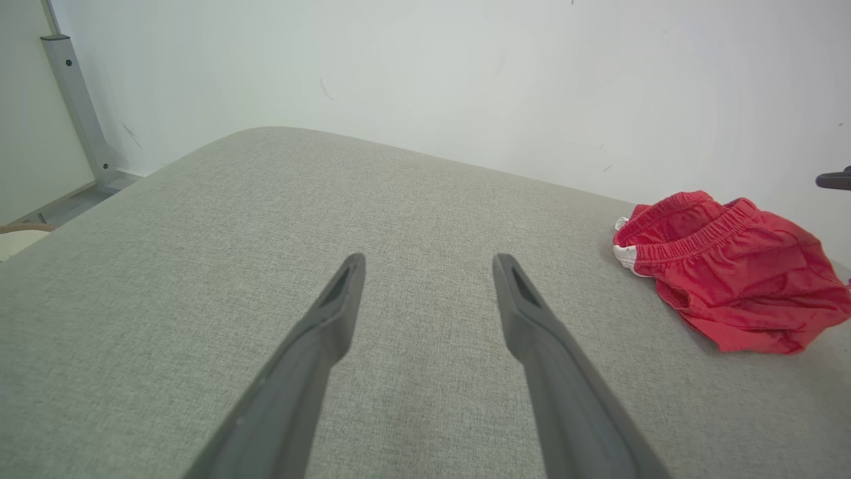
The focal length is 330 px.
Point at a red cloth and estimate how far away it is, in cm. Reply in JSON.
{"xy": [740, 268], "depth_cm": 24.1}
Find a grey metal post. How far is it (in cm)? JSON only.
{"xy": [102, 157], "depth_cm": 68.2}
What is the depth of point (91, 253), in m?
0.223
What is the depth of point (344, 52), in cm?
56.3
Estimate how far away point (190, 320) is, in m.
0.192
